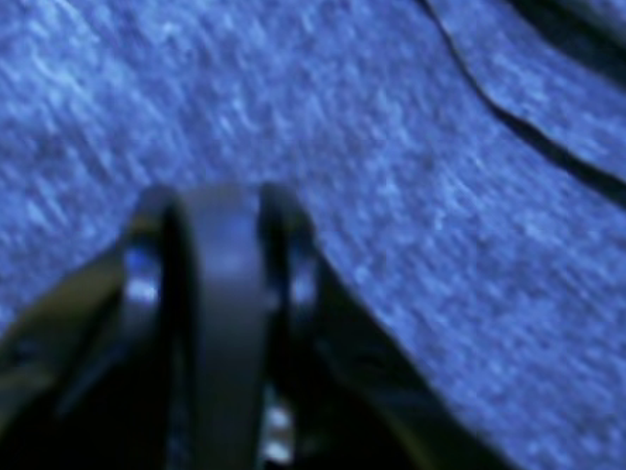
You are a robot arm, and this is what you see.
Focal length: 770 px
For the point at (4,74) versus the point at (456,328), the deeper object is the point at (456,328).
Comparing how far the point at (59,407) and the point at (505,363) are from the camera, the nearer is the point at (59,407).
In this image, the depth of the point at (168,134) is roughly 5.0 inches.
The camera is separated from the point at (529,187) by 6.1 inches.
